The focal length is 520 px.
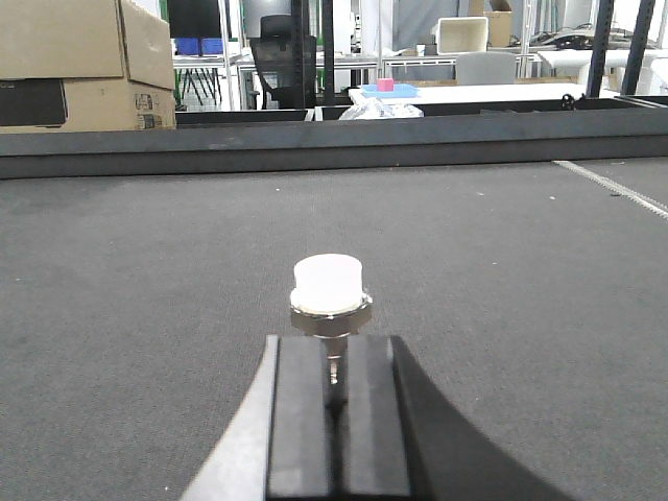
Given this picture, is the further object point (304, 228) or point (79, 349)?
point (304, 228)

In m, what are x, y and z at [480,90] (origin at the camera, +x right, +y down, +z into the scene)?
(0.633, -0.616, 2.215)

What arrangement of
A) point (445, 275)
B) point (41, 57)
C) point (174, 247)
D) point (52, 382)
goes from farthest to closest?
point (41, 57) > point (174, 247) > point (445, 275) > point (52, 382)

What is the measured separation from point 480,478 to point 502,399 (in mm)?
297

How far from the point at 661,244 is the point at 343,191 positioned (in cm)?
40.7

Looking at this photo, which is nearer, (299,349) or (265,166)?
(299,349)

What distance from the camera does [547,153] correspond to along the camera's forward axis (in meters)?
0.926

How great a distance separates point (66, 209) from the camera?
74.5 cm

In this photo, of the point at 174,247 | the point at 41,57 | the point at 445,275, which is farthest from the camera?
the point at 41,57

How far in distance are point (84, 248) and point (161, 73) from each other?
0.493 metres

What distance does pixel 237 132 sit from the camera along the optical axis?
90.0 cm

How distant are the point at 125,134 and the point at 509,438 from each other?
77.0 cm

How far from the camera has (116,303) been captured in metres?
0.487

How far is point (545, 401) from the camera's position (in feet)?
1.114

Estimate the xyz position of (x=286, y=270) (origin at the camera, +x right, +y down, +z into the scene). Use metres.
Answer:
(-0.047, 0.038, 0.536)

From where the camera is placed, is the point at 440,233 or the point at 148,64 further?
the point at 148,64

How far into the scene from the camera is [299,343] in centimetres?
10.3

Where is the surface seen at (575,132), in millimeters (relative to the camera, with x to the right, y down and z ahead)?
(428, -181, 915)

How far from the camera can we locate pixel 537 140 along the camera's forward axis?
36.02 inches

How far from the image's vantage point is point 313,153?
0.890 m

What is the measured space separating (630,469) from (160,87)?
0.942m

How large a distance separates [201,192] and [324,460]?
753 mm

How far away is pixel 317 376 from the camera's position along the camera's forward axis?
0.309ft
